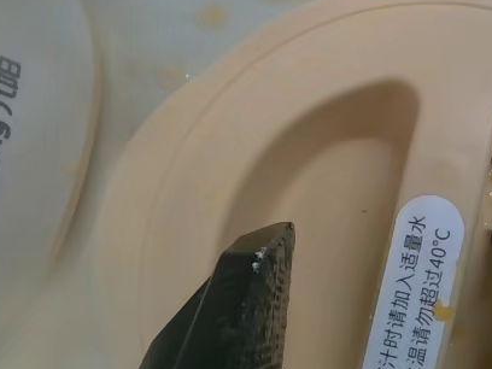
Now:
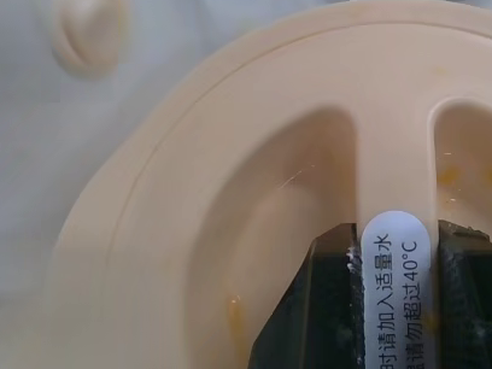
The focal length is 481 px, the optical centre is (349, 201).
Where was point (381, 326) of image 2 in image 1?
moved
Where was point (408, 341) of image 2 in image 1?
moved
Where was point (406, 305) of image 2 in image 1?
moved
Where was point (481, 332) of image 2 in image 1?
on the gripper
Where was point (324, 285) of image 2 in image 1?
on the gripper
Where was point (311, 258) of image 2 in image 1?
on the gripper
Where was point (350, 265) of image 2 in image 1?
on the gripper
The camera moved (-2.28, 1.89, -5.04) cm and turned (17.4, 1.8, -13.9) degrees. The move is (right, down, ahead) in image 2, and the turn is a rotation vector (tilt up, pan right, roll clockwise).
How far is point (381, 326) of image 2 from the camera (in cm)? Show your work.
Match in image 1: it moved, so can't triangulate
Depth: about 8.1 cm
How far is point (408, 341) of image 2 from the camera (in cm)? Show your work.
Match in image 1: it moved, so can't triangulate
Depth: about 8.1 cm
